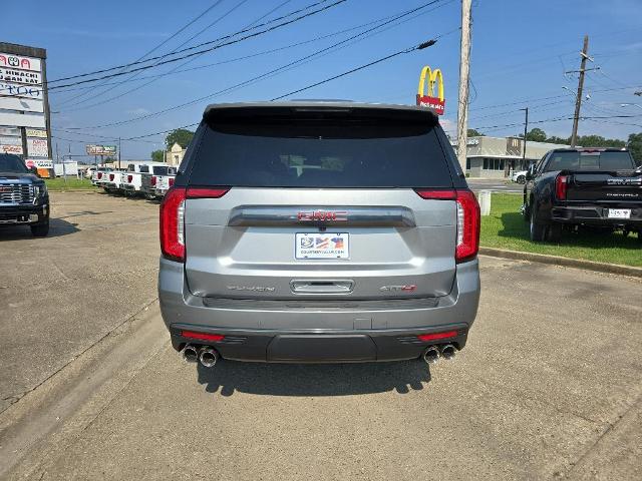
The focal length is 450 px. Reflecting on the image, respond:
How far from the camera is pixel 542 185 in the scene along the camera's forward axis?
8672mm

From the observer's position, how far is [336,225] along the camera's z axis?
8.53 ft

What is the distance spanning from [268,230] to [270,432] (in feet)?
4.15

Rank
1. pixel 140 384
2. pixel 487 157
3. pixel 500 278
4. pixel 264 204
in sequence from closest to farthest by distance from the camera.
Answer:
pixel 264 204
pixel 140 384
pixel 500 278
pixel 487 157

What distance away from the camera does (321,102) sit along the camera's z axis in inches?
110

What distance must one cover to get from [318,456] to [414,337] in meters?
0.87

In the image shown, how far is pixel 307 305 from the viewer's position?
261cm

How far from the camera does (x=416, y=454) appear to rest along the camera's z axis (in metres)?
2.60

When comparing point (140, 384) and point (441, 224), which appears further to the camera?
point (140, 384)

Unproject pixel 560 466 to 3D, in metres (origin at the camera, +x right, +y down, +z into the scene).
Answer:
(1.31, 1.24, 2.48)

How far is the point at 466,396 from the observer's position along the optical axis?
3.27 m

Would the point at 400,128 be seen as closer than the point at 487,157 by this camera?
Yes

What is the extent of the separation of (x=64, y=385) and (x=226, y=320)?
1756 mm

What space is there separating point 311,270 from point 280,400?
1162mm

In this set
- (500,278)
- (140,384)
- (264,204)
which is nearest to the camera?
(264,204)

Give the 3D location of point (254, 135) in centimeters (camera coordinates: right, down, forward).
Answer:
(-41, -65, 280)

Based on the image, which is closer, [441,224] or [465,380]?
[441,224]

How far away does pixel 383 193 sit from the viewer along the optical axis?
8.54 feet

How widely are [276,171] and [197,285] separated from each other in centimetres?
80

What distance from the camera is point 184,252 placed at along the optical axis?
2.65 metres

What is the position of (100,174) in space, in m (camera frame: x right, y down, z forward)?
(-13.59, -4.06, 28.02)

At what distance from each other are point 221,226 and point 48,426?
1.74 m

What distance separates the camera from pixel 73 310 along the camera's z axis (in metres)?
5.09
